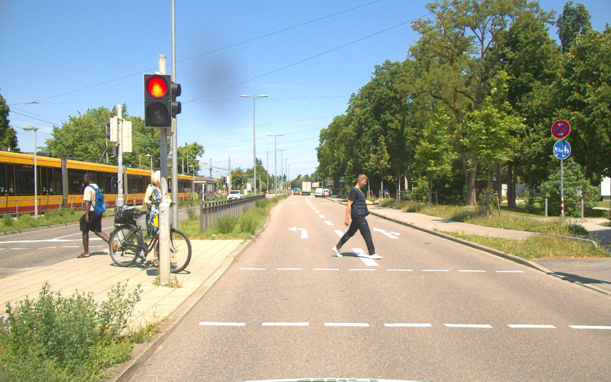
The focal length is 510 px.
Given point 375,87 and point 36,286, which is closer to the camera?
point 36,286

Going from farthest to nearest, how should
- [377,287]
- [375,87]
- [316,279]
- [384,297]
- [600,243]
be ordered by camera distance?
[375,87]
[600,243]
[316,279]
[377,287]
[384,297]

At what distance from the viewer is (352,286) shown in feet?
26.7

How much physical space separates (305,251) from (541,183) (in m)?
19.8

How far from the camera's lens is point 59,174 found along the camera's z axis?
3089cm

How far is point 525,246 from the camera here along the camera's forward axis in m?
11.7

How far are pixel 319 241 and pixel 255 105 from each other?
92.8 ft

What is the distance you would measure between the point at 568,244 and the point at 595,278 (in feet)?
9.47

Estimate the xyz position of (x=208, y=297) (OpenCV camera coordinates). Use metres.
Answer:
(-1.43, 1.46, 7.22)

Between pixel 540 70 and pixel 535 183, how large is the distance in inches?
367

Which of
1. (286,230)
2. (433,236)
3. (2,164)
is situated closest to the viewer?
(433,236)

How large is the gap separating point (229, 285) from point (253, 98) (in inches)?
1374

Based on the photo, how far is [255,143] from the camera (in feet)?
137

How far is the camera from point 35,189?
2307 cm

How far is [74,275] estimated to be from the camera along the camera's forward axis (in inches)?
336

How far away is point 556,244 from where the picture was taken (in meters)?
11.8

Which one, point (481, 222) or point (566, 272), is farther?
point (481, 222)

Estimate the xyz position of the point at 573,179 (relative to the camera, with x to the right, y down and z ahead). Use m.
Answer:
(13.52, -0.41, 26.41)

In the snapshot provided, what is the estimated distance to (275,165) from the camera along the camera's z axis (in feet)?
234

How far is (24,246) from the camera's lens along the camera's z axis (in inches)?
592

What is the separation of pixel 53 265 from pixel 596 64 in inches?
1132

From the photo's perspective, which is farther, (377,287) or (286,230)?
(286,230)

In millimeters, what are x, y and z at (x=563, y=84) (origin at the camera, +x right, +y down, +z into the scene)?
(14681, -5714, 29813)
